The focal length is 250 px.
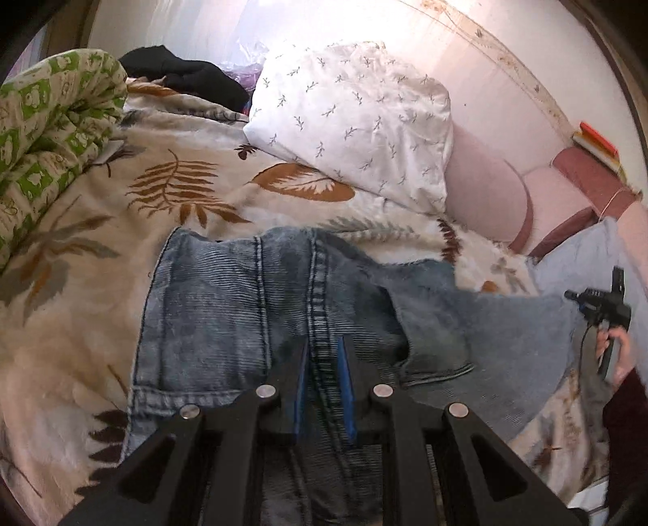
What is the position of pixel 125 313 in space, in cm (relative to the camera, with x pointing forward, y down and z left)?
(13.2, 2.4, 13.4)

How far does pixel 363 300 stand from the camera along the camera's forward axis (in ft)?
0.508

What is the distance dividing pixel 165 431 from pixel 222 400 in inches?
2.05

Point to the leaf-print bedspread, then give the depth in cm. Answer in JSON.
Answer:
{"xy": [162, 194], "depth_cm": 21.5}

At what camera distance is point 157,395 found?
9.3 centimetres

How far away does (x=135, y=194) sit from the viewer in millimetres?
198

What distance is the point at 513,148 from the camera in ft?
1.992

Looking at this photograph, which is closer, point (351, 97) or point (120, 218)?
point (120, 218)

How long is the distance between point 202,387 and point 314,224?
0.216m

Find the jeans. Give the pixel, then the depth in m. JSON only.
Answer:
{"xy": [227, 300], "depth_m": 0.128}

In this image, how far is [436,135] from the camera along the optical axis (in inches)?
15.46

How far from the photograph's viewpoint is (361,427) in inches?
2.53

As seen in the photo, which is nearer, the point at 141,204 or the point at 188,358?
the point at 188,358

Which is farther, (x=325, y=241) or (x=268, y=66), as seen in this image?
(x=268, y=66)

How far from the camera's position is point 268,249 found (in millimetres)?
148

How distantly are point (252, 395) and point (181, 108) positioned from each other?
0.457 meters

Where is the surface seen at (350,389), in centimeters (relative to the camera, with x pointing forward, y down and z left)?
(8.0, 3.8, -1.0)

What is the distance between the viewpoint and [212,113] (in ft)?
1.095

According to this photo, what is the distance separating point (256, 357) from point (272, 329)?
18 millimetres
